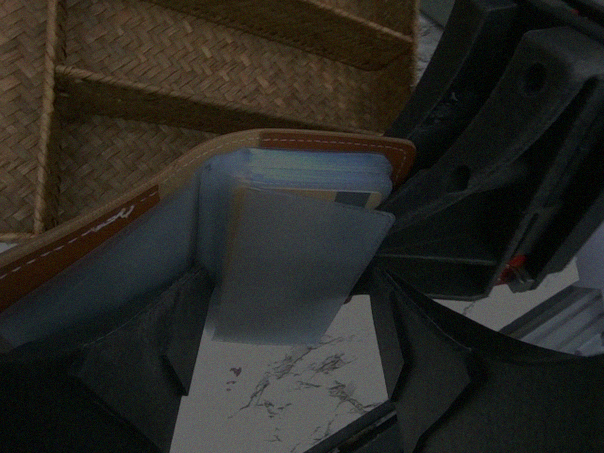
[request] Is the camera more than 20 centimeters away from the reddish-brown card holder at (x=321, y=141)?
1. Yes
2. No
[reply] 2. No
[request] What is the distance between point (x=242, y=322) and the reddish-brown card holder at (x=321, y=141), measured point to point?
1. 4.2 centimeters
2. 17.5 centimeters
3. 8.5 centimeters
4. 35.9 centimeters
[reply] 3. 8.5 centimeters
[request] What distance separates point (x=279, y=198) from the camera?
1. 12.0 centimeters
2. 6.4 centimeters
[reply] 1. 12.0 centimeters
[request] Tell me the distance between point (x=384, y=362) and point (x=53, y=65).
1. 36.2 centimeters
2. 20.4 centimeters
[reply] 2. 20.4 centimeters
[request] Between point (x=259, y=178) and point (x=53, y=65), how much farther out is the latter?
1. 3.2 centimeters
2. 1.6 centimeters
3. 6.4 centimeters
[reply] 3. 6.4 centimeters
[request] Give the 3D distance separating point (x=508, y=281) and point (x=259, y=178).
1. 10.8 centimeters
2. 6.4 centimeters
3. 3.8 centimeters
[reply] 1. 10.8 centimeters
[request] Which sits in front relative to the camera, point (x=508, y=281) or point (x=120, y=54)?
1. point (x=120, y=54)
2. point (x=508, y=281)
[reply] 2. point (x=508, y=281)
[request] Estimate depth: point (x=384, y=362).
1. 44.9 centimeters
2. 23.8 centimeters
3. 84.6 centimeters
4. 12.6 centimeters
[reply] 4. 12.6 centimeters
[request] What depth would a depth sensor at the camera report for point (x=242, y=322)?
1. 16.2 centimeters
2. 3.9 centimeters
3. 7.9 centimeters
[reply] 1. 16.2 centimeters
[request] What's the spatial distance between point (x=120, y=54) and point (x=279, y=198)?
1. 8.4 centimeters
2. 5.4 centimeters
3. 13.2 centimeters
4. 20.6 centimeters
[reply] 4. 20.6 centimeters
